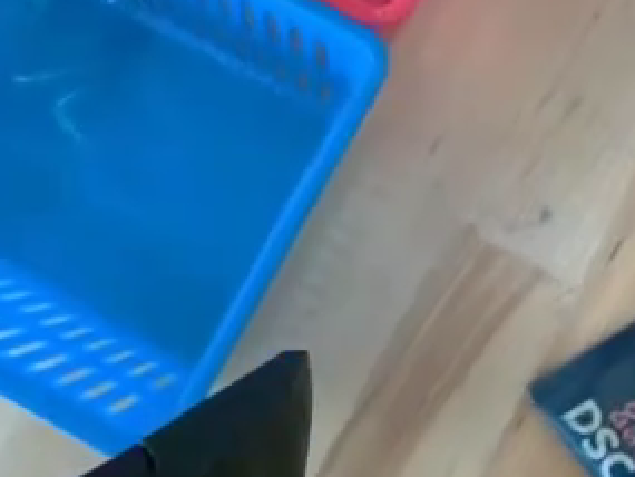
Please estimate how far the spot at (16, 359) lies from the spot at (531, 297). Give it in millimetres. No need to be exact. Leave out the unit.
139
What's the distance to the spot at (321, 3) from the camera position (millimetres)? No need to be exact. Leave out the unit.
170
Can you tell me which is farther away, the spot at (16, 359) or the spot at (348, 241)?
spot at (348, 241)
